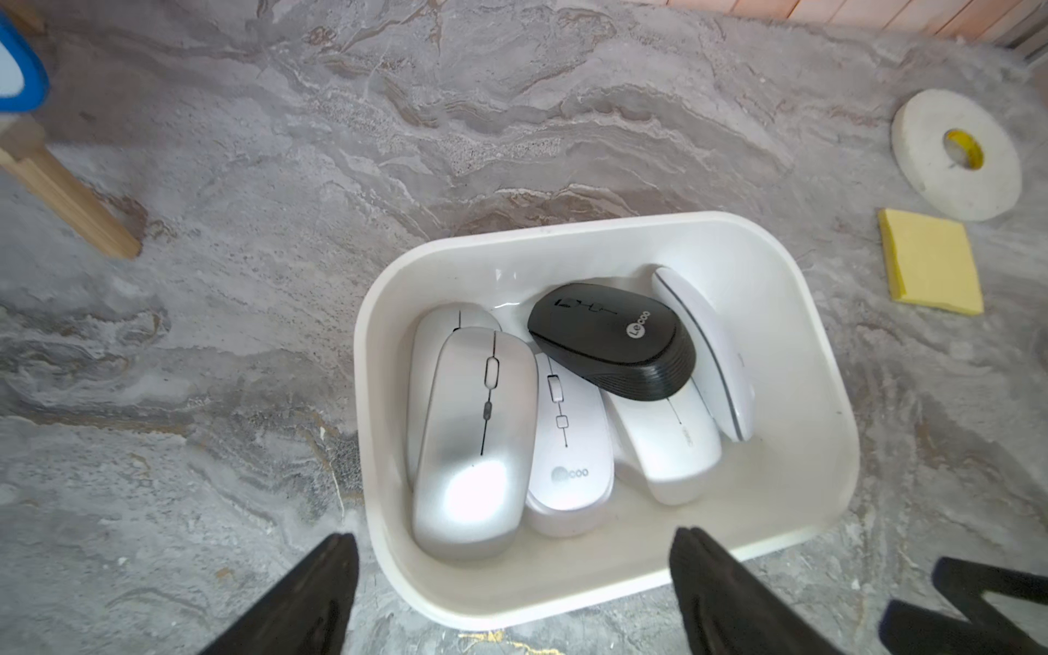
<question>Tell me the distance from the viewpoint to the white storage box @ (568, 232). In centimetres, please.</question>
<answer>19.8 centimetres.</answer>
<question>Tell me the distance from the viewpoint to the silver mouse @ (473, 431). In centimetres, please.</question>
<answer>18.9 centimetres.</answer>
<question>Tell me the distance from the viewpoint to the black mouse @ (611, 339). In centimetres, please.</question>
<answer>19.9 centimetres.</answer>
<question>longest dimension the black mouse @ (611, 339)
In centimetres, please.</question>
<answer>9.6 centimetres.</answer>
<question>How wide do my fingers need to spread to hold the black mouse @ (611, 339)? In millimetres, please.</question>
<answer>55 millimetres.</answer>
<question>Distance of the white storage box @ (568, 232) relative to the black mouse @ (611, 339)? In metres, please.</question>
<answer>0.059 metres.</answer>
